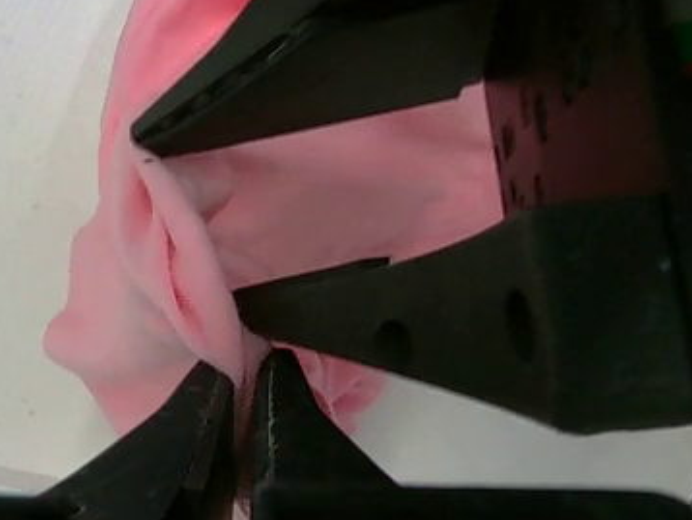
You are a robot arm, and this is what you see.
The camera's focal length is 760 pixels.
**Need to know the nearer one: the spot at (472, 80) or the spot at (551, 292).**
The spot at (551, 292)

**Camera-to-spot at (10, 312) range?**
329 mm

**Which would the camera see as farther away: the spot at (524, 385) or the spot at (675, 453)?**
The spot at (675, 453)

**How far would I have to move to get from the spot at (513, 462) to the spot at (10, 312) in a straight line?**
237 mm

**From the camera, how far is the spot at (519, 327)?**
79 mm

